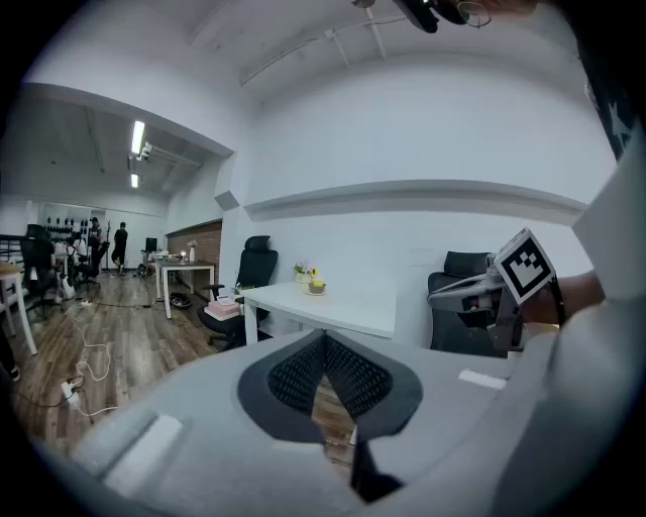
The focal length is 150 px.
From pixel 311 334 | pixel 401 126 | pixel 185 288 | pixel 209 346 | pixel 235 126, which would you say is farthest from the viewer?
pixel 185 288

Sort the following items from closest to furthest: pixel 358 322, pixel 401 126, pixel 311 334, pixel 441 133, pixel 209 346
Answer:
pixel 311 334 → pixel 358 322 → pixel 441 133 → pixel 401 126 → pixel 209 346

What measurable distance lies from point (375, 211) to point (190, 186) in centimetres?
415.0

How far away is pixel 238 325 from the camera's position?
3.343ft

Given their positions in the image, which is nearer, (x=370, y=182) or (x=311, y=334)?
(x=311, y=334)

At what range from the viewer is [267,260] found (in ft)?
4.581

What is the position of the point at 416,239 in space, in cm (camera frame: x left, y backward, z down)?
(-62.7, -92.8, -11.4)

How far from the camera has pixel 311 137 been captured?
3.781ft

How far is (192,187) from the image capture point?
266.7 cm

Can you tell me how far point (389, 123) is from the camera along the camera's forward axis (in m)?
0.857

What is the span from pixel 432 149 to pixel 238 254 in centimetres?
194.5

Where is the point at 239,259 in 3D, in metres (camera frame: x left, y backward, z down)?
(0.921, -1.562, 0.025)

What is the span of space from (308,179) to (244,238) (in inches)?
38.62

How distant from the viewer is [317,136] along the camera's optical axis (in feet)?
3.688

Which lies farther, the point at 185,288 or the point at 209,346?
the point at 185,288

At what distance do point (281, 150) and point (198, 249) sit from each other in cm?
250.8

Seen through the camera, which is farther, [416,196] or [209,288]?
[209,288]

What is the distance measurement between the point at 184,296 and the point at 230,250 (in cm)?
157.8

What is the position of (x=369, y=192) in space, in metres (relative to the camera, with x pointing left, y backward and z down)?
(-0.352, -1.070, -0.486)

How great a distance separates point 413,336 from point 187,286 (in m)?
4.222

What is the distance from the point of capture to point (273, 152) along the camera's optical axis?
4.475ft

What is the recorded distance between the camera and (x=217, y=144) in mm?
1274

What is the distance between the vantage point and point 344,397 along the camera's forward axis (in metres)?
0.079
